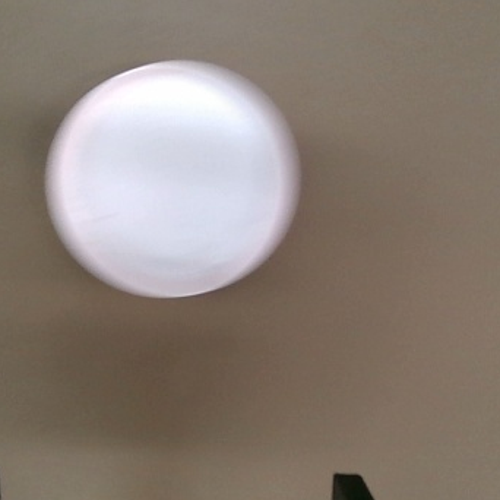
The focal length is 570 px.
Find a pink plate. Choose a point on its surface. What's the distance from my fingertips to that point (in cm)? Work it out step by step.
Where the fingertips would meet: at (171, 487), depth ~ 16.4 cm
Pink plate: at (173, 177), depth ~ 45.4 cm
Forward = object depth - fingertip depth = 45.4 - 16.4 = 29.0 cm
Right of the fingertips ~ -1.7 cm
Down from the fingertips ~ -14.3 cm
Straight-line distance = sqrt(forward**2 + right**2 + down**2) = sqrt(29.0**2 + (-1.7)**2 + (-14.3)**2) = 32.4 cm
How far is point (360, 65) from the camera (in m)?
0.43
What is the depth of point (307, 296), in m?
0.50
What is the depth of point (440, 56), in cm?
43.3
